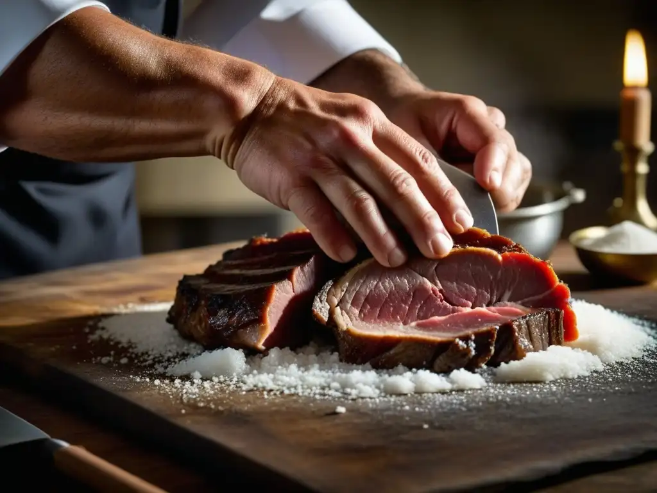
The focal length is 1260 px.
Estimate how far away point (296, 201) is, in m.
0.818
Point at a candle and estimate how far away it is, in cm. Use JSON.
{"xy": [634, 93], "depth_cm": 112.2}
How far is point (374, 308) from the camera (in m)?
0.821
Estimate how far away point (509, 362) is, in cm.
79.1
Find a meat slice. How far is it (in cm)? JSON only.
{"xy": [448, 308], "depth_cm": 82.2}
